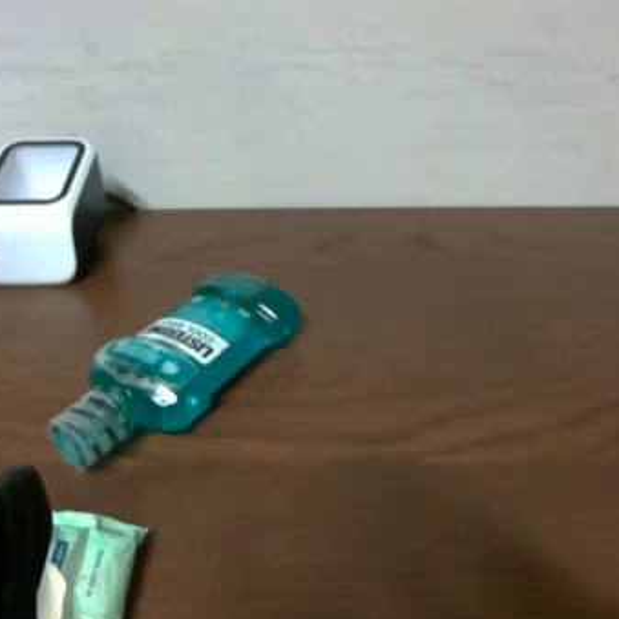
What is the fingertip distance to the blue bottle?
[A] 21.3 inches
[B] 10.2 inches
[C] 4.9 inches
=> B
